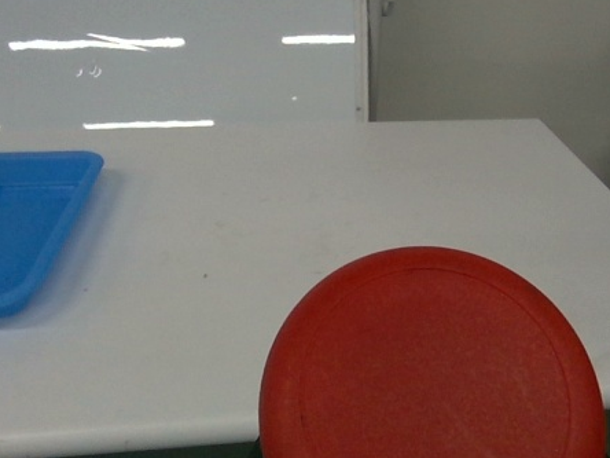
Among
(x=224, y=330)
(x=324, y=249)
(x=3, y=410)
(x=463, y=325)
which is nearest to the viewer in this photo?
(x=463, y=325)

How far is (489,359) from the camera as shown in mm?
59

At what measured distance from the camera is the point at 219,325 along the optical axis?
45.3cm

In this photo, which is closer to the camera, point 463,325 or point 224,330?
point 463,325

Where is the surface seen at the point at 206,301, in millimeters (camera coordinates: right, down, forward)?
(-83, 62, 475)

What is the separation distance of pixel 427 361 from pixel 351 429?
0.01m

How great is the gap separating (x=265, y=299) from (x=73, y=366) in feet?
0.51

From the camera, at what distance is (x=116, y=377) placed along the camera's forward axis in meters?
0.41

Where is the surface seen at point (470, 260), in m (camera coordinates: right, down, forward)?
(0.020, 0.004, 0.066)

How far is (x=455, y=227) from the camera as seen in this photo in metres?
0.57

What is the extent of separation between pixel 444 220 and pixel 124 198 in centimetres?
34.5

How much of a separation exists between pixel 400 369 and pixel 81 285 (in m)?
0.48

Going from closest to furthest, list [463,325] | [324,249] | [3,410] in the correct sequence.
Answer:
[463,325]
[3,410]
[324,249]

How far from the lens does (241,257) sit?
1.730ft

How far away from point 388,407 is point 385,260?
1.9 cm

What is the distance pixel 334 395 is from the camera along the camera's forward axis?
0.06 meters

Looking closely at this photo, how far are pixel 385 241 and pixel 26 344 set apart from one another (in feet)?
1.05

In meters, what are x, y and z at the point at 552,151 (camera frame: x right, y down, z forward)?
(0.332, -0.103, 0.714)

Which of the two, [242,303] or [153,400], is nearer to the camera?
[153,400]

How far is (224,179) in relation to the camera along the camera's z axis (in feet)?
2.13

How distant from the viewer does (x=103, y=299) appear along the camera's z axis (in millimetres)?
480

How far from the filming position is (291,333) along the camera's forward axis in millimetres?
66

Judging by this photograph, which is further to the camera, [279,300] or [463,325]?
[279,300]
